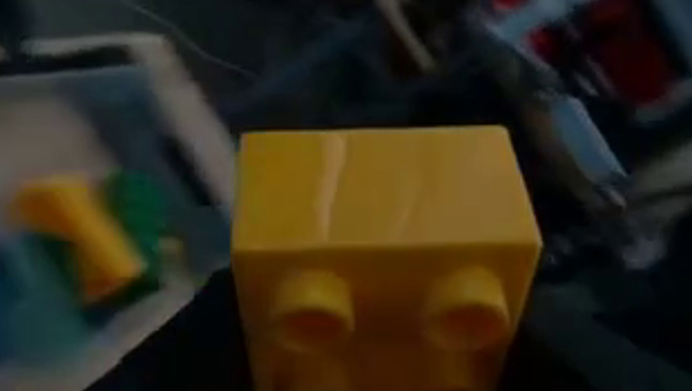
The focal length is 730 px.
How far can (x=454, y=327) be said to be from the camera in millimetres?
81

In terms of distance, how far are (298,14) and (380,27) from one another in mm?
465

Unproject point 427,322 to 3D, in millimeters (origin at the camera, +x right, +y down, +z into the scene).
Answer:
(9, 14, 81)

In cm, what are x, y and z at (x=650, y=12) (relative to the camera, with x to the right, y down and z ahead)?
(148.4, -89.5, 358.8)

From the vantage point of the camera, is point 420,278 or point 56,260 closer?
point 420,278

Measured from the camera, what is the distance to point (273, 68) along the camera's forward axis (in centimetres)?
299.1

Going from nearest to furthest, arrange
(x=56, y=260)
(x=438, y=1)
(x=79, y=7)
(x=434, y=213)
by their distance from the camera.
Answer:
(x=434, y=213), (x=56, y=260), (x=79, y=7), (x=438, y=1)

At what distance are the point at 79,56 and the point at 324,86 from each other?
2680 mm

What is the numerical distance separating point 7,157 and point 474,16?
220.1cm

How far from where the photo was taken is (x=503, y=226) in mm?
78

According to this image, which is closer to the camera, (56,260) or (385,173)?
(385,173)

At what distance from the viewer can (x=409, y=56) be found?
2468 millimetres

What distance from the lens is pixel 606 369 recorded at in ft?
0.245

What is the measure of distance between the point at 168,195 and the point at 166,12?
2.427m

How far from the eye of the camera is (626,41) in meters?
3.619

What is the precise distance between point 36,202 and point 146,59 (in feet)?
0.938

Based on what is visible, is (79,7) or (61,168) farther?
(79,7)

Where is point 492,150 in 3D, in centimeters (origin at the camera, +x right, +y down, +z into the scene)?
(1.7, -0.5, 8.5)

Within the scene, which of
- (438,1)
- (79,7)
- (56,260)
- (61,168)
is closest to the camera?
(56,260)

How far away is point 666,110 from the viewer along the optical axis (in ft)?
11.870

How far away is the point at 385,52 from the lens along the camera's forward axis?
298.2cm

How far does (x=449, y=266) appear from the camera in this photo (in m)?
0.078

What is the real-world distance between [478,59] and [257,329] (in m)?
2.460
